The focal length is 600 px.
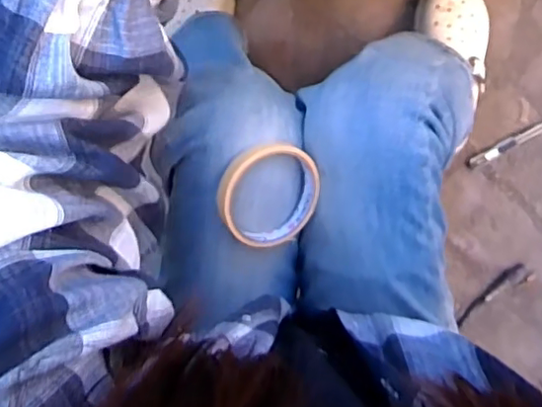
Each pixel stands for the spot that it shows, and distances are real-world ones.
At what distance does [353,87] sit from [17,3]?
0.267 meters

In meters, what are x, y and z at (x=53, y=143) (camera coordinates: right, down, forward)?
(-0.116, -0.032, 0.320)

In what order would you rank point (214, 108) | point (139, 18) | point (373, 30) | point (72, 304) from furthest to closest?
point (373, 30) > point (214, 108) > point (139, 18) > point (72, 304)

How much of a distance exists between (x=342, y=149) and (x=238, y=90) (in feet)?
0.320

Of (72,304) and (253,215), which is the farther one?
(253,215)

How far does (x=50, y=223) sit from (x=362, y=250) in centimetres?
27.5

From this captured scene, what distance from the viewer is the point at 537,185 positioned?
93.4 cm

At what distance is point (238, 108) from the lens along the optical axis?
19.02 inches

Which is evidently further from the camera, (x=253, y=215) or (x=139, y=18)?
(x=253, y=215)

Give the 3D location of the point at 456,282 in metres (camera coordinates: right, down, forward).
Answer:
(0.299, 0.126, 0.971)

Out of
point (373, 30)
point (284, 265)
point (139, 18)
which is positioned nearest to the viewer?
point (139, 18)

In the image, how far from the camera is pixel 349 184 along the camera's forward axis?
48.5 cm

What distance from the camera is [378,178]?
0.482 m

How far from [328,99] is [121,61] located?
0.711 feet

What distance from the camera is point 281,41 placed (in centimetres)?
92.5

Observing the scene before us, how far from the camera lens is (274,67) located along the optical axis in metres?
0.933

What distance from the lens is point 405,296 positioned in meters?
0.525

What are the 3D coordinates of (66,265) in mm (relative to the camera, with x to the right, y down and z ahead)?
(-102, 31, 301)

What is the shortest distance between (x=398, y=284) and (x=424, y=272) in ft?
0.094

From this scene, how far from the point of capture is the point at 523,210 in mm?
938

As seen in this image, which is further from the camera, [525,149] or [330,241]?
[525,149]

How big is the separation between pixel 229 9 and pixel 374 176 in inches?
20.54

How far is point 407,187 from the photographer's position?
0.493 meters
